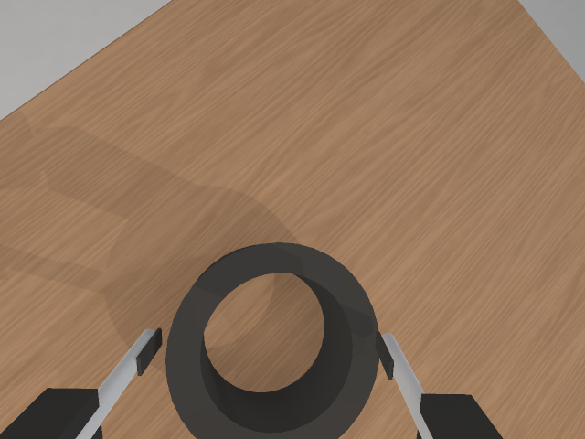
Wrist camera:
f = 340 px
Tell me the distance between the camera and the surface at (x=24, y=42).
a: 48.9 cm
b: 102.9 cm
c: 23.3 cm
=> b
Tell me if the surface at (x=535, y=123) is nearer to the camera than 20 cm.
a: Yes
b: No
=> b
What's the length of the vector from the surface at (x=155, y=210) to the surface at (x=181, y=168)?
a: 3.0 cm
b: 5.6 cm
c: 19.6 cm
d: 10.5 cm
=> a
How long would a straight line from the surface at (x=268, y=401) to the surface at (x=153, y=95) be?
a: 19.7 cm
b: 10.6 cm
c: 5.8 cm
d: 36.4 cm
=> a
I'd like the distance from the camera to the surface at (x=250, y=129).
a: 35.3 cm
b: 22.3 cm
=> b
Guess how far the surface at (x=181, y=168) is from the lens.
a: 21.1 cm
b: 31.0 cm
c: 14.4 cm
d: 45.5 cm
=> a
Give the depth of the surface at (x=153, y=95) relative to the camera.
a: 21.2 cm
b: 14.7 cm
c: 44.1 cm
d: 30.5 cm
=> a
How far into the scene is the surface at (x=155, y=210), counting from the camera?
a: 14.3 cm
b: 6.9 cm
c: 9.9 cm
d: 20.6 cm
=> d
